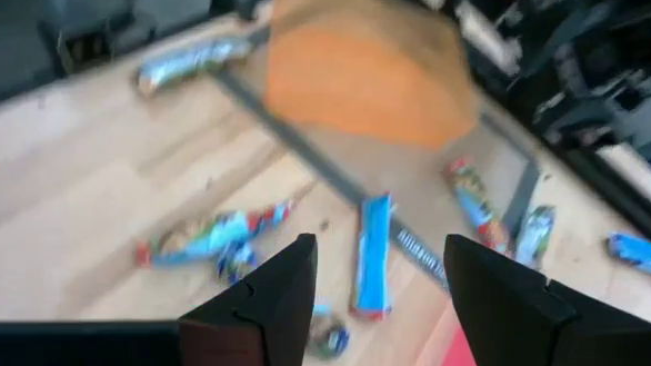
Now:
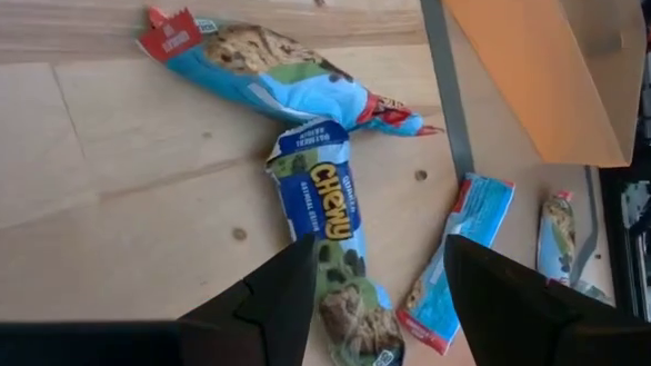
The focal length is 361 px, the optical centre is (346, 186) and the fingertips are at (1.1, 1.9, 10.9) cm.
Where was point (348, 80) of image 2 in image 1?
[231, 218]
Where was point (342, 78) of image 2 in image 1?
[228, 219]
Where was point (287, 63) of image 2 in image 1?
[199, 231]
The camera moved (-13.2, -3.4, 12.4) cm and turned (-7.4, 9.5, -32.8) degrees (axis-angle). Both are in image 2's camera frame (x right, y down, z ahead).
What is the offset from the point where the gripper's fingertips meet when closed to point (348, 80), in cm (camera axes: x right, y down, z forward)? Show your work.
Match in image 1: (231, 218)
Lens distortion: small
Corrected for the turn = (231, 218) rotated by (7.4, -9.5, 32.8) degrees = (177, 84)
Parallax in x = 177 - 348 = -171 px
Pixels from centre = 177 - 346 = -169 px
Depth = (focal length × move right - pixels from centre × move ahead) / parallax = (361 × (-13.2) - (-169) × 12.4) / (-171) = (-4765.2 - (-2095.6)) / (-171) = -2669.6 / (-171) = 15.6 cm
Right of the camera = (x - centre x) × depth / focal length = (348 - 346) × 15.6 / 361 = 0.1 cm
Down from the camera = (y - centre y) × depth / focal length = (80 - 186) × 15.6 / 361 = -4.6 cm
From the fingertips = (right, down, depth) - fingertips = (0.1, -4.6, 15.6) - (1.1, 1.9, 10.9) = (-1.0, -6.5, 4.7) cm
If I closed now, would that point be between the fingertips? no
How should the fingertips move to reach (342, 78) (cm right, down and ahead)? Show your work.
Match in image 1: (228, 219)
Lens distortion: small
Corrected for the turn = (228, 219) rotated by (7.4, -9.5, 32.8) degrees = (174, 83)
Parallax in x = 174 - 342 = -168 px
Pixels from centre = 174 - 346 = -172 px
Depth = (focal length × move right - pixels from centre × move ahead) / parallax = (361 × (-13.2) - (-172) × 12.4) / (-168) = (-4765.2 - (-2132.8)) / (-168) = -2632.4 / (-168) = 15.7 cm
Right of the camera = (x - centre x) × depth / focal length = (342 - 346) × 15.7 / 361 = -0.2 cm
Down from the camera = (y - centre y) × depth / focal length = (78 - 186) × 15.7 / 361 = -4.7 cm
From the fingertips = (right, down, depth) - fingertips = (-0.2, -4.7, 15.7) - (1.1, 1.9, 10.9) = (-1.3, -6.6, 4.8) cm
If I closed now, would that point be between the fingertips? no
